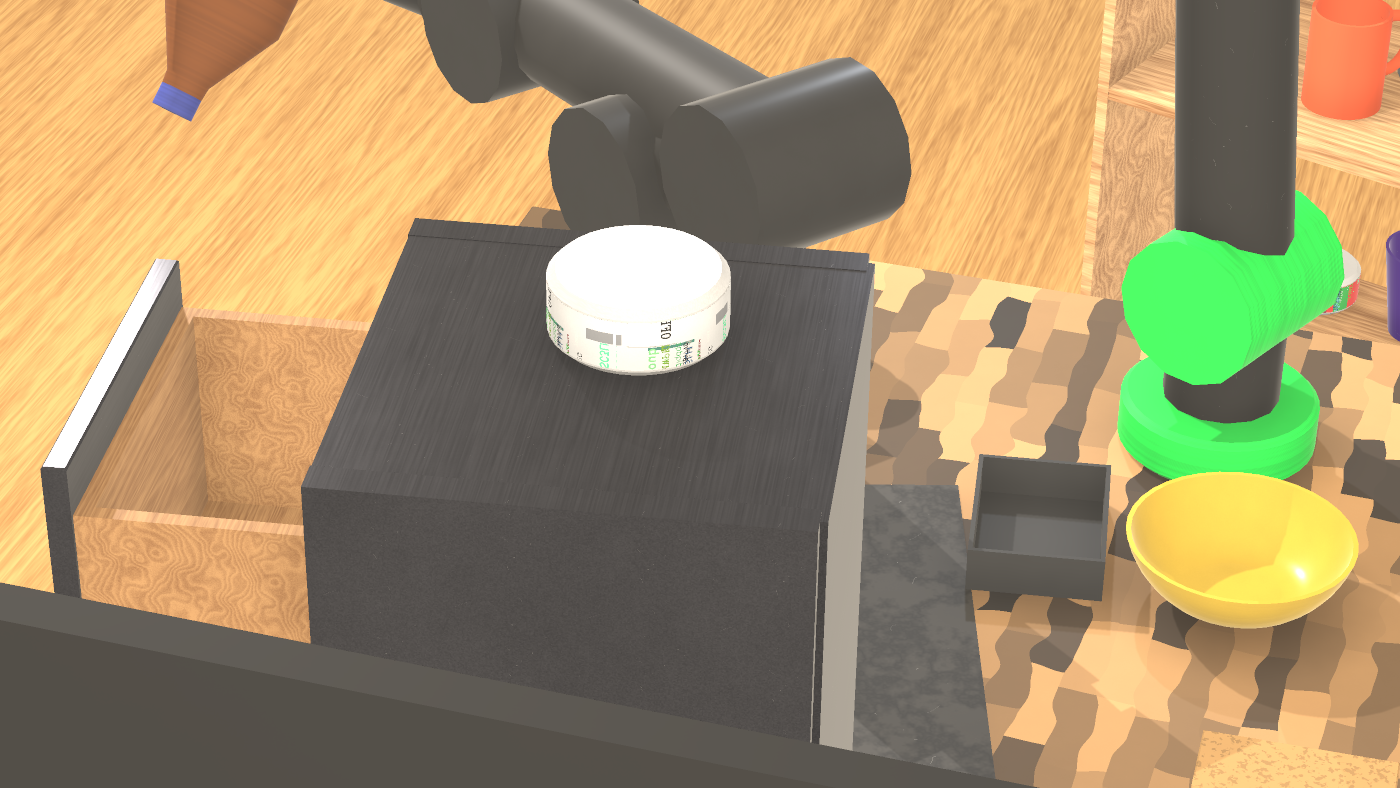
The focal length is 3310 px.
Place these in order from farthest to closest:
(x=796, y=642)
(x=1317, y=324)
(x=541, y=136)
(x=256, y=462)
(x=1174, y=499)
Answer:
1. (x=541, y=136)
2. (x=1317, y=324)
3. (x=1174, y=499)
4. (x=256, y=462)
5. (x=796, y=642)

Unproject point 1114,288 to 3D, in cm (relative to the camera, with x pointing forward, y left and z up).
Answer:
(301.9, -37.8, 9.6)

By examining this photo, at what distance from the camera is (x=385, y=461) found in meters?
1.444

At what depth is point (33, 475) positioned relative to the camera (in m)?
3.333

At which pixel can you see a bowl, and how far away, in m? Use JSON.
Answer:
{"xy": [1241, 547], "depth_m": 1.963}

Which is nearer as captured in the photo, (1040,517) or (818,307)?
(818,307)

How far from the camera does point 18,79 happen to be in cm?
406.5

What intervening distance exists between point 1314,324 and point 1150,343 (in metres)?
1.094

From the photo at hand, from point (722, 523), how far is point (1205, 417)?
69.2cm

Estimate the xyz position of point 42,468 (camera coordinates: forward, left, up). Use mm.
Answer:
(1471, 292, -33)

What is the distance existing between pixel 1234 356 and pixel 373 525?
0.712m

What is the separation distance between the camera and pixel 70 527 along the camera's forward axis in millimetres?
1486

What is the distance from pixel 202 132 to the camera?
3.955m

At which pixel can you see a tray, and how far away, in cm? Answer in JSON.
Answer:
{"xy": [1039, 527], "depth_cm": 198.5}

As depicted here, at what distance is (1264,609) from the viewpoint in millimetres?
1859

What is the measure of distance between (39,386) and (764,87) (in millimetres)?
1799

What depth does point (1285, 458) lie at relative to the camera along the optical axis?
202.2 centimetres

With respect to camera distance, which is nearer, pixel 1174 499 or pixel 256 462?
pixel 256 462

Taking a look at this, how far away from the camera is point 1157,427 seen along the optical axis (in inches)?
79.69
